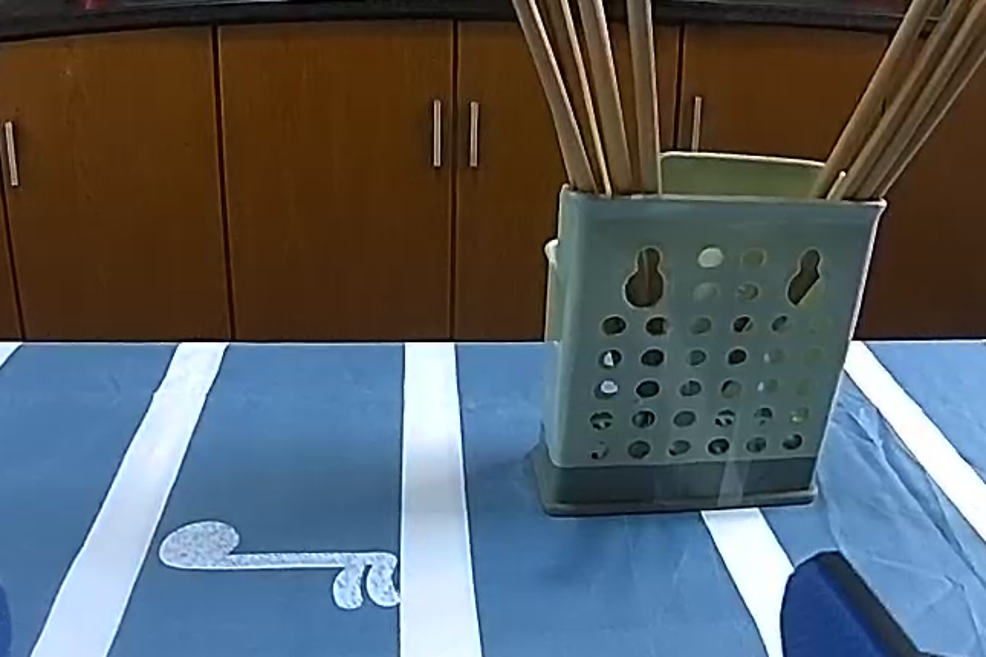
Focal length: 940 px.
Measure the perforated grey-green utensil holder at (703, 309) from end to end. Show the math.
True size ≈ 15.8 cm
Opposite edges: (693, 510), (722, 155)
Apparent size = √((722 - 693)² + (510 - 155)²) = 356 px
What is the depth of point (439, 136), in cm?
152.7
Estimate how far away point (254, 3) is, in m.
1.424
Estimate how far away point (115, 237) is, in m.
1.552
